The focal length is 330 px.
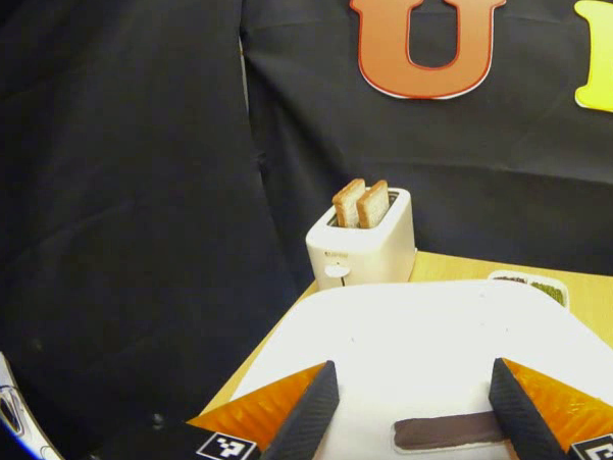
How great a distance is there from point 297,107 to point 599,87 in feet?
2.07

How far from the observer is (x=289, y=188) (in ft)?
2.63

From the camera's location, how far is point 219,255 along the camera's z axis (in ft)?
2.51

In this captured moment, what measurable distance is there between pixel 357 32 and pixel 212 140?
1.296ft

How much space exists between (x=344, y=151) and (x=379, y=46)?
26.6 cm

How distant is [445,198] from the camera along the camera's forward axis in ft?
2.05

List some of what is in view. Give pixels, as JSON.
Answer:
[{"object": "rice cooker", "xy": [430, 352]}, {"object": "dark button", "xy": [450, 431]}]

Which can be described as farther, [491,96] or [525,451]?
[491,96]

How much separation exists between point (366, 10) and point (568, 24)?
0.41 meters

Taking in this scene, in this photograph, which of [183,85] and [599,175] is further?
[183,85]

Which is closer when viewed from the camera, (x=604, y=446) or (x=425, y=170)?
(x=604, y=446)

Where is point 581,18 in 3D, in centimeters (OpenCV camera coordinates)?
(45.0, -48.1, 32.0)

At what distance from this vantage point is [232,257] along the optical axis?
2.582 feet

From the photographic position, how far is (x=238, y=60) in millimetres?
653

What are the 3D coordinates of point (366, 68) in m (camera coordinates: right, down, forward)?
(0.094, -0.370, 0.583)

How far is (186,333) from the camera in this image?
741 millimetres

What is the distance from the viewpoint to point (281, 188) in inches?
31.78

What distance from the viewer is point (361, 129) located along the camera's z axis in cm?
64.2
